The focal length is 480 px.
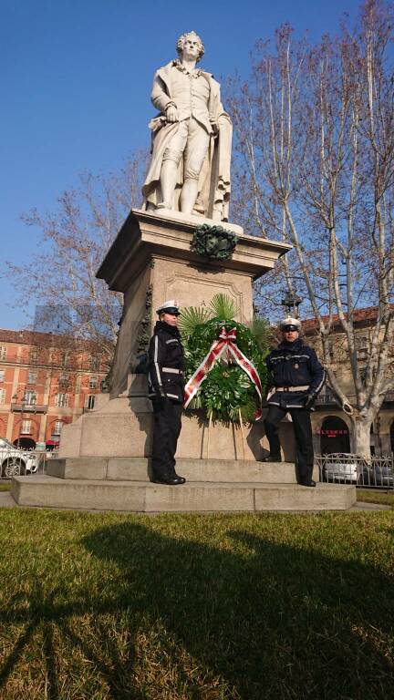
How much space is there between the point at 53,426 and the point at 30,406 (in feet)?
12.0

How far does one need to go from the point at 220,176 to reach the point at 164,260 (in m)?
2.41

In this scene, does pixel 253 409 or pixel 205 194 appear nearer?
pixel 253 409

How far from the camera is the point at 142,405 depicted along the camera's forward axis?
6.34 meters

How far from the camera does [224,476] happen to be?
19.1 feet

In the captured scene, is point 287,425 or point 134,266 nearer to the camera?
point 287,425

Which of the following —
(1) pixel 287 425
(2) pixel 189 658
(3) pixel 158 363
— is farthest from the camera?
(1) pixel 287 425

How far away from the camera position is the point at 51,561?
3.08 m

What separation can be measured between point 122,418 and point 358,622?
4.43m

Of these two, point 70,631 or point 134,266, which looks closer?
point 70,631

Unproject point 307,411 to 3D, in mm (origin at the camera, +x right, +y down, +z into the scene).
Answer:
(1417, 787, 6141)

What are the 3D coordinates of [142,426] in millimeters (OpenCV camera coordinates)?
(-697, 978, 6164)

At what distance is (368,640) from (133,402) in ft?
15.5

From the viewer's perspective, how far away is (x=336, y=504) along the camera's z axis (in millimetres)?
5559

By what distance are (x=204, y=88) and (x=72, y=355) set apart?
19.5 metres

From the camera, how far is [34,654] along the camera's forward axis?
73.4 inches

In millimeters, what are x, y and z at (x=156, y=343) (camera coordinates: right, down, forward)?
(-494, -83, 5844)

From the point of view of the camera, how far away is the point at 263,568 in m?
2.98

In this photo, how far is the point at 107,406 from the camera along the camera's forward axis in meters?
6.59

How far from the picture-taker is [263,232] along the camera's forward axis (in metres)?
20.5

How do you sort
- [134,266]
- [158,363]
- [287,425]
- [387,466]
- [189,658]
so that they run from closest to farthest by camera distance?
[189,658]
[158,363]
[287,425]
[134,266]
[387,466]

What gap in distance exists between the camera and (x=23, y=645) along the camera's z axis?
1.93 metres

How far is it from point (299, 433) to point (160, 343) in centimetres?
210
